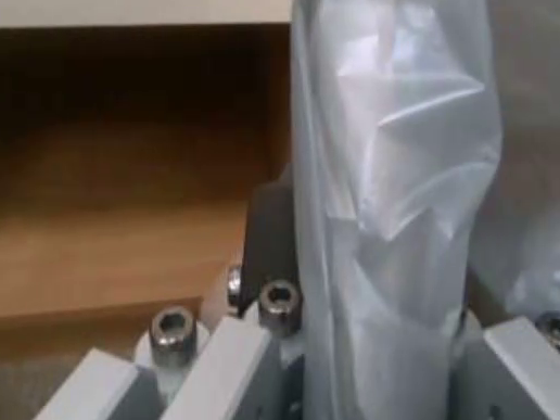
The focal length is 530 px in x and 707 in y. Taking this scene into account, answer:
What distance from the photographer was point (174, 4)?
30.7 cm

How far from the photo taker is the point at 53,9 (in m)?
0.297

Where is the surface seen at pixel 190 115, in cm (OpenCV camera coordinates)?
(-10.8, -8.6, 63.8)

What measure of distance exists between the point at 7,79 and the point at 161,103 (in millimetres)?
190

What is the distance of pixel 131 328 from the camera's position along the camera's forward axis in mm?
507

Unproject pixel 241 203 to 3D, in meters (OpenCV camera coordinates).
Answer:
(-0.041, -0.006, 0.566)

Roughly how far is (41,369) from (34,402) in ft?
0.080

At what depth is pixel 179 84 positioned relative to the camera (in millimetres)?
670

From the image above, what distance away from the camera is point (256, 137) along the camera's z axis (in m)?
0.626

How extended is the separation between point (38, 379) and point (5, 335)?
47 mm

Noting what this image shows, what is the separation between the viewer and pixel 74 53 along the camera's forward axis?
2.216 feet

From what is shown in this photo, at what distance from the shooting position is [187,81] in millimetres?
674

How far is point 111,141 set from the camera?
0.602 meters

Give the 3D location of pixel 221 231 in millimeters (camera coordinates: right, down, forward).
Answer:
(-59, 16, 545)

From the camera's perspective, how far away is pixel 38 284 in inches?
19.33
